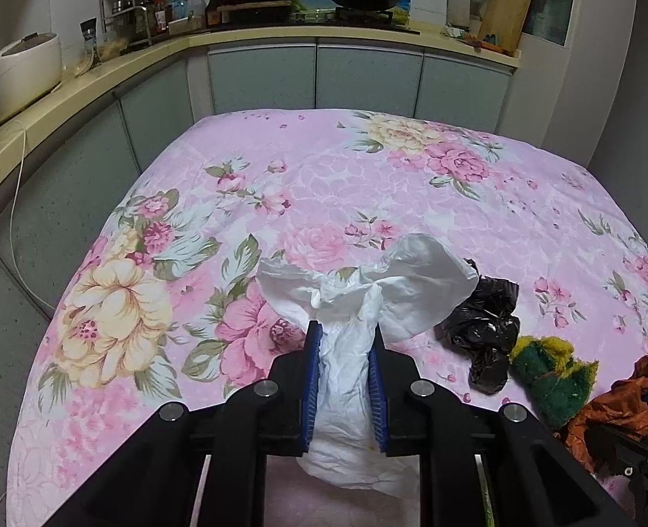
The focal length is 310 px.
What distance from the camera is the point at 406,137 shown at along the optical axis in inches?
13.14

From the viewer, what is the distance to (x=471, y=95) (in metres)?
0.92

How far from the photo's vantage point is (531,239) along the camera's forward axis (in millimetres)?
236

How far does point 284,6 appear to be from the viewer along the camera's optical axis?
78.2 cm

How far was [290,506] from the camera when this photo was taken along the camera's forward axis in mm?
111

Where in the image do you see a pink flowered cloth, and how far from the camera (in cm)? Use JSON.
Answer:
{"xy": [390, 176], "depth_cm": 28.4}

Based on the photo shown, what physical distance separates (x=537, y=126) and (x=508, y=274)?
94.6 cm

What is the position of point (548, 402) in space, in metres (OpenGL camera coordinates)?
(0.130, -0.083, -0.130)

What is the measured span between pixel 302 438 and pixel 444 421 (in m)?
0.03

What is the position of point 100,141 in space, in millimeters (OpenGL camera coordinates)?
(-443, 233, -444)

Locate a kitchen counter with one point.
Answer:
(93, 91)

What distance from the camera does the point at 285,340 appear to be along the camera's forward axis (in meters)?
0.17

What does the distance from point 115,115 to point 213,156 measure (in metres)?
0.42

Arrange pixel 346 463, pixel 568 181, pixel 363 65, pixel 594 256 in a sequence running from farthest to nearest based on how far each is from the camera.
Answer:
1. pixel 363 65
2. pixel 568 181
3. pixel 594 256
4. pixel 346 463

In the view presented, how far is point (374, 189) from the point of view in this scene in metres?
0.27

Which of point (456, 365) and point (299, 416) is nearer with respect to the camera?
point (299, 416)

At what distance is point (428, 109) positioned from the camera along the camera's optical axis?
969 mm

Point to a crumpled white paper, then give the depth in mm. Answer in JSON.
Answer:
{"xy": [390, 285], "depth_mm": 111}

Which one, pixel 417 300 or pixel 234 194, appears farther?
pixel 234 194

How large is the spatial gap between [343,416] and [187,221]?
202 mm
